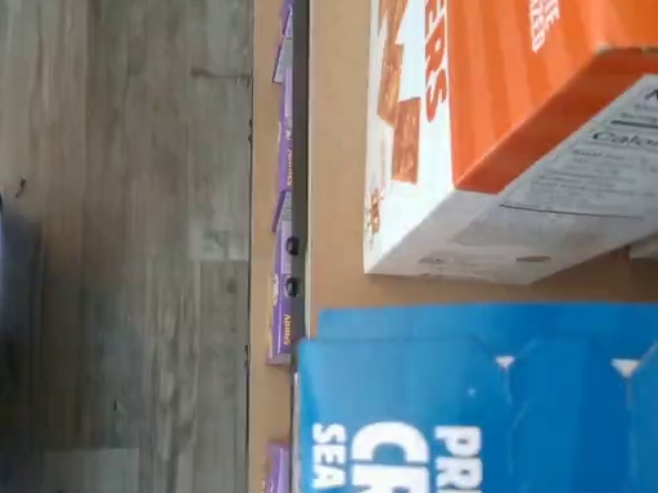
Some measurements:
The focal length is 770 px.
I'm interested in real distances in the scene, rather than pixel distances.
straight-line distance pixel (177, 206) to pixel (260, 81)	20.1 centimetres
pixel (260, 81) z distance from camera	104.7 centimetres
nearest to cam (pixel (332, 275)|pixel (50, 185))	pixel (332, 275)
